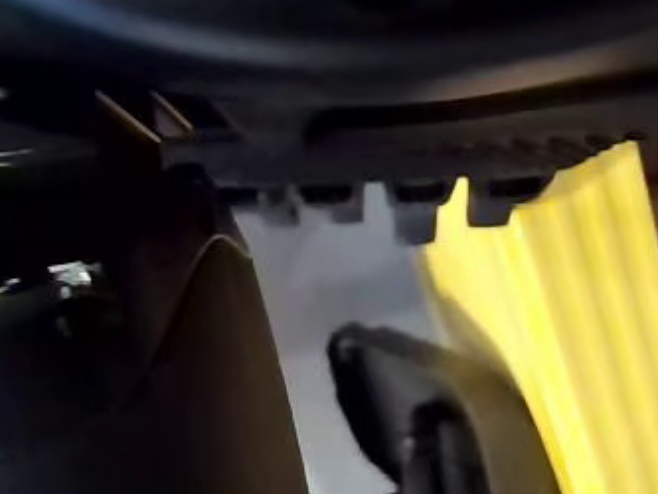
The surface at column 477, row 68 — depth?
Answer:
60 mm
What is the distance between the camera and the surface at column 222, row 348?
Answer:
68 mm
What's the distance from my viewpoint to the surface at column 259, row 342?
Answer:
75 mm
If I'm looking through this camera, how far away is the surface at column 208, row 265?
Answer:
68 mm
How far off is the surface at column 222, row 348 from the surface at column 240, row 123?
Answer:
26 mm
